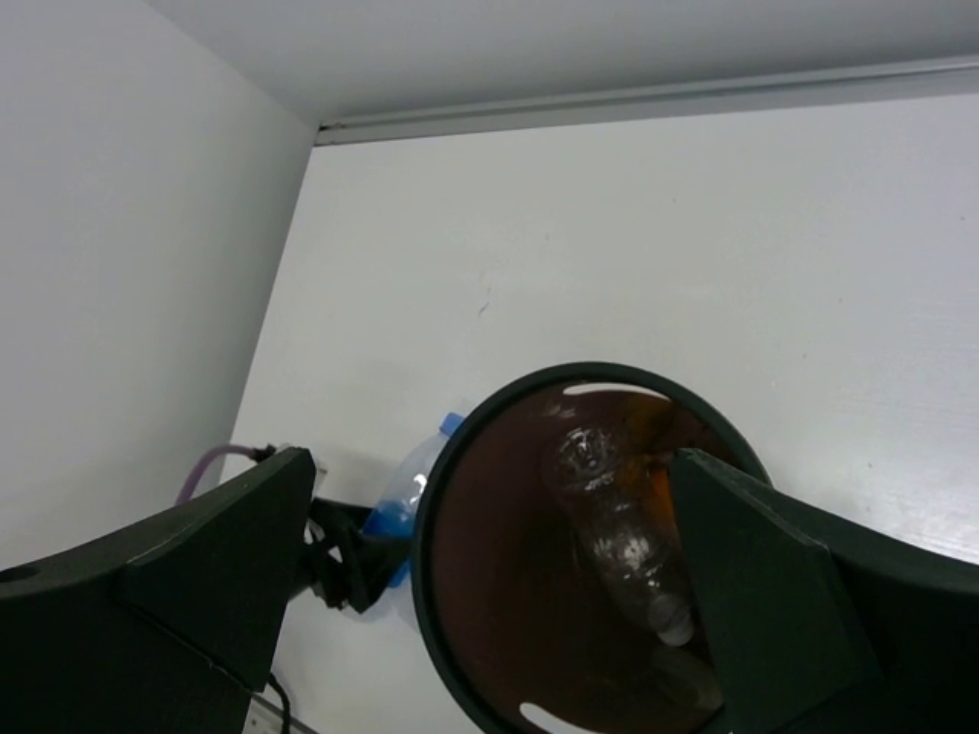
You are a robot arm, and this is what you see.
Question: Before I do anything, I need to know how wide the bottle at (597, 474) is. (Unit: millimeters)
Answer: Just about 57 mm.

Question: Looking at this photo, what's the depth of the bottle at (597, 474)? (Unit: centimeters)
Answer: About 38.5 cm.

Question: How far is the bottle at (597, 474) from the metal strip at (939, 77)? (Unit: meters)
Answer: Looks like 0.435 m.

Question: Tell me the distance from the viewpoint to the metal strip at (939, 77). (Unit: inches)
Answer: Maybe 19.0 in.

